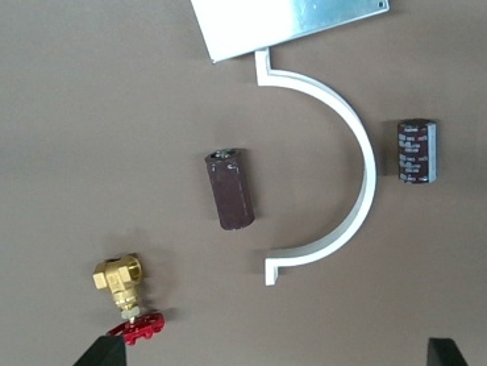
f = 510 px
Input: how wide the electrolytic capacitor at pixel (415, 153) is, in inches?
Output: 1.2 inches.
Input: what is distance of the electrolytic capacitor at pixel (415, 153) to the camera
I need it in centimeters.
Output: 39.2 centimeters.
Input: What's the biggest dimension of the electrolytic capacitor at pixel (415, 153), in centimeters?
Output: 5.0 centimeters.
